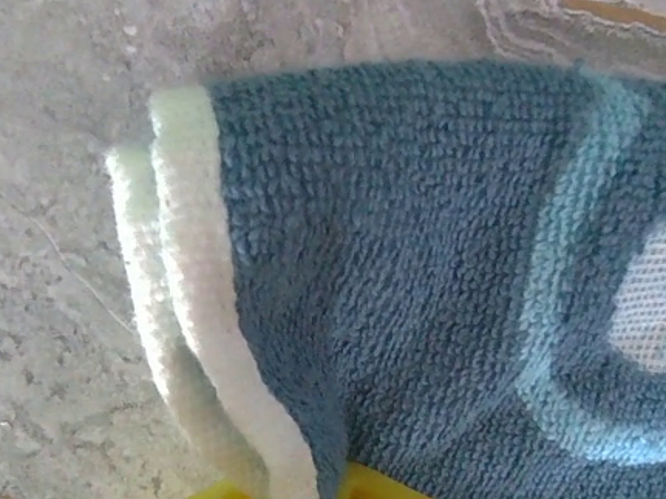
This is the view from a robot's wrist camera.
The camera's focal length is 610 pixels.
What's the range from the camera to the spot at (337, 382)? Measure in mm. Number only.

83

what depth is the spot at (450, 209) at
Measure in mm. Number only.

83

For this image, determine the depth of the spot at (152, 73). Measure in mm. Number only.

78

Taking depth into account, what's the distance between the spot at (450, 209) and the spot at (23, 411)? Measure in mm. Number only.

65

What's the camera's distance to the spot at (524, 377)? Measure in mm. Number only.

91

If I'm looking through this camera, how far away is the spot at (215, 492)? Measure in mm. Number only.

78

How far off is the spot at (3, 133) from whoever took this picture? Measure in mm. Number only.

75

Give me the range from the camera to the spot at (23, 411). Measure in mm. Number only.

80

